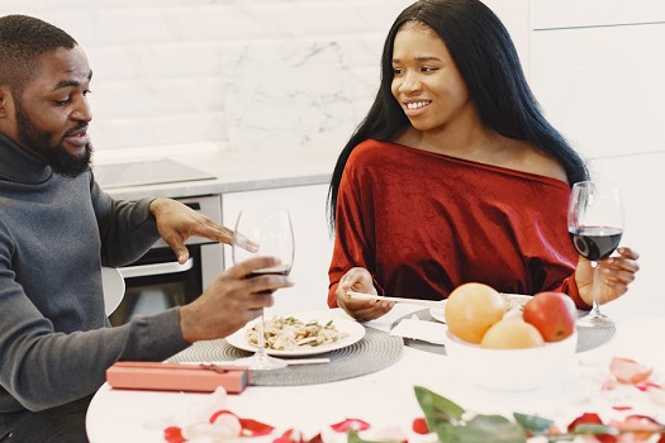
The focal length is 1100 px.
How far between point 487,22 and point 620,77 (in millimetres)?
1362

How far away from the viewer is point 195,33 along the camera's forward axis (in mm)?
3806

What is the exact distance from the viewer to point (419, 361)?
184cm

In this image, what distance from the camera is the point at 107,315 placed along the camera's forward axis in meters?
2.35

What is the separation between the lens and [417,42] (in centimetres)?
248

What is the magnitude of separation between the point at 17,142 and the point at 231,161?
1.59 metres

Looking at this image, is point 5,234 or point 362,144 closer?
point 5,234

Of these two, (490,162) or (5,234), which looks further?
(490,162)

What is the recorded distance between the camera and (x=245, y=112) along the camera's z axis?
3872 millimetres

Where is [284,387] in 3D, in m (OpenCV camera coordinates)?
(-0.08, 0.26, 1.73)

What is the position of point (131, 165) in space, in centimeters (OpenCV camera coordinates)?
(-66, -19, 361)

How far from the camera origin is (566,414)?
1.57 meters

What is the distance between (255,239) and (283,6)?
2389 mm

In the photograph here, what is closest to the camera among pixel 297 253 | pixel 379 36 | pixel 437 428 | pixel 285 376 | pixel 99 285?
pixel 437 428

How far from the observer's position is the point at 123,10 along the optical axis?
12.2 feet

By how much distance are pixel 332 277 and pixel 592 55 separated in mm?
1604

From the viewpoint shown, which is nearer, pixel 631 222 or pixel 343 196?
pixel 343 196

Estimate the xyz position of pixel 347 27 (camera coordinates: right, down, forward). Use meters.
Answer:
(0.06, -0.71, 4.01)

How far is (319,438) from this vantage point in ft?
4.60

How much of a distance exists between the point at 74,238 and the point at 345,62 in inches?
78.0

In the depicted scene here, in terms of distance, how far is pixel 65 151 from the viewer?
2.13 metres

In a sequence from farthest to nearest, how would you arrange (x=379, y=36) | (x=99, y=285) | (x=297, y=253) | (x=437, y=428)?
1. (x=379, y=36)
2. (x=297, y=253)
3. (x=99, y=285)
4. (x=437, y=428)

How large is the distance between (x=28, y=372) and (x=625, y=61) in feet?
8.40
